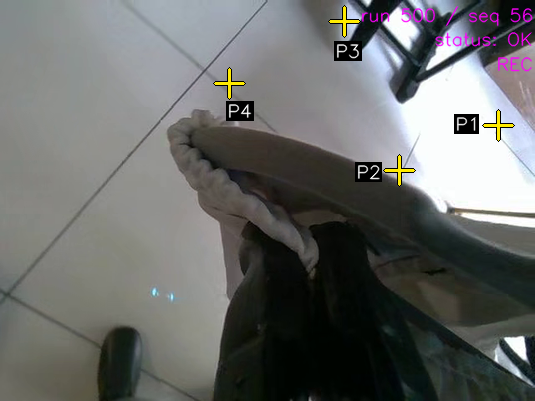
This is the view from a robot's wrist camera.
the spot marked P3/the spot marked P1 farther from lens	The spot marked P1.
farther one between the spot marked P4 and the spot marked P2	The spot marked P2.
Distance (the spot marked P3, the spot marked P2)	43.0 cm.
